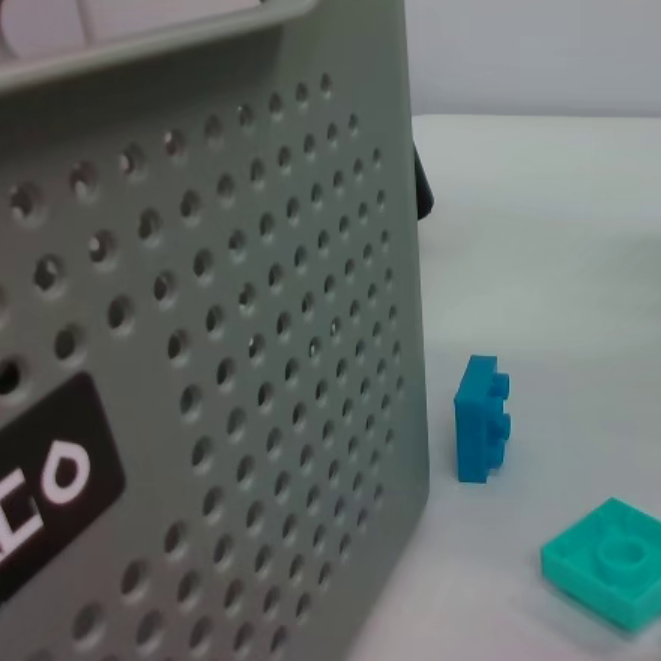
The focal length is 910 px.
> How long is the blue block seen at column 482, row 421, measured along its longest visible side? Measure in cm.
4.3cm
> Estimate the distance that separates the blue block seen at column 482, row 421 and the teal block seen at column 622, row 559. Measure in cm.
6.7cm
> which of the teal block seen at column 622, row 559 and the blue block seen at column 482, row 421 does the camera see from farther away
The blue block
